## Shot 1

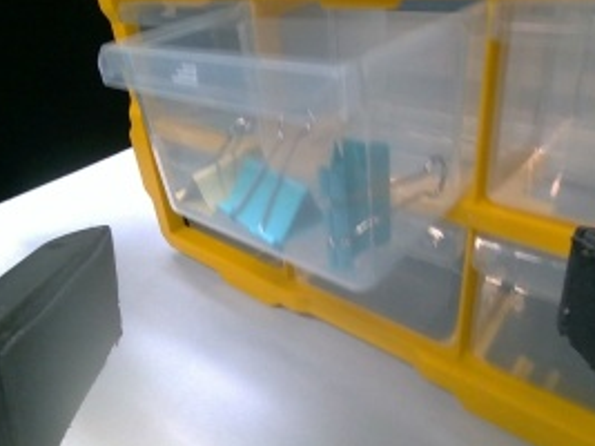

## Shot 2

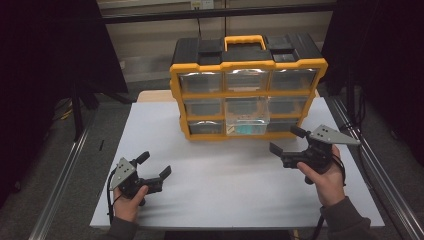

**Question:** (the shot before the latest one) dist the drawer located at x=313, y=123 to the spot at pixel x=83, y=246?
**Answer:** approximately 71 millimeters

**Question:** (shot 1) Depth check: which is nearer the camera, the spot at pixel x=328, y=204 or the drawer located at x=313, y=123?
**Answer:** the drawer located at x=313, y=123

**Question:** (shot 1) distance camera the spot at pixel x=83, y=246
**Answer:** approximately 82 millimeters

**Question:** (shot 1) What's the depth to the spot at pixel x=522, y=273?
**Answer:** approximately 209 millimeters

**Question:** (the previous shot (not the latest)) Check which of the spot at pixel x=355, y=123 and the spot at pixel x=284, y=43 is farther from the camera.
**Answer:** the spot at pixel x=284, y=43

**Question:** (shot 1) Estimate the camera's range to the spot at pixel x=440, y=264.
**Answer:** approximately 243 millimeters

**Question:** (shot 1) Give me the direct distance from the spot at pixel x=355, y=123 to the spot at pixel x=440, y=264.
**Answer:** approximately 128 millimeters

